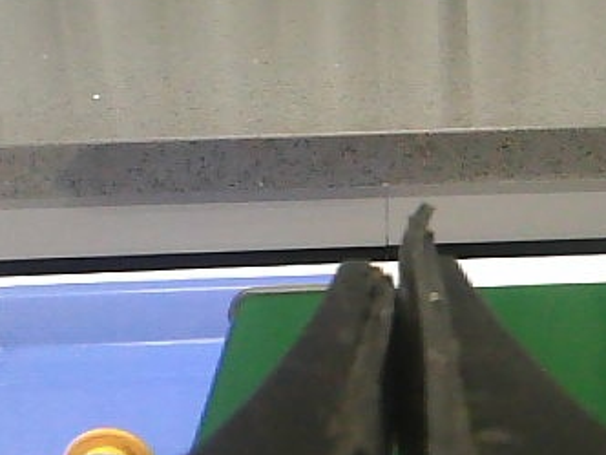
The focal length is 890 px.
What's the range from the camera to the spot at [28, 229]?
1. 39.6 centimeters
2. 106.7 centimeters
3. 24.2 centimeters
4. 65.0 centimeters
4
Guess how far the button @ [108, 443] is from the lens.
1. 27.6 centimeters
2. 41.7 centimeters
2
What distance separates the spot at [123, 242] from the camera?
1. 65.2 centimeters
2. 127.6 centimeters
1
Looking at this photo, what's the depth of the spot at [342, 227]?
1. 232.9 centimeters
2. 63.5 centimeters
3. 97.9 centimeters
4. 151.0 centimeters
2
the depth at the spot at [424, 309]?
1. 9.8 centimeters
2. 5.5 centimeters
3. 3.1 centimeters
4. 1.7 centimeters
1
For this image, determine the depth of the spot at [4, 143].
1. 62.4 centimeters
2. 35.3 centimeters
1
